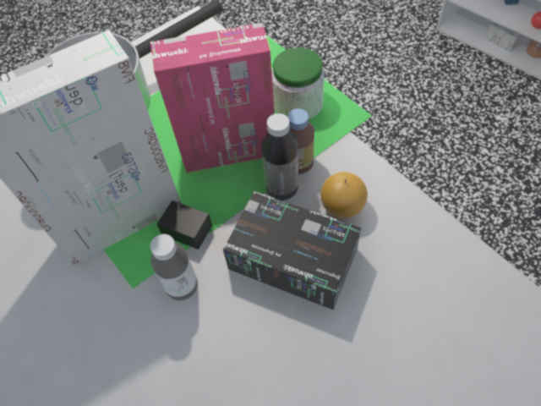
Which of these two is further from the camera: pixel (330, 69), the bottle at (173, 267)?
Pixel (330, 69) lies farther out.

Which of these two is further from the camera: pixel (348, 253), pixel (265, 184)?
Pixel (265, 184) lies farther out.

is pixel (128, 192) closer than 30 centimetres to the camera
no

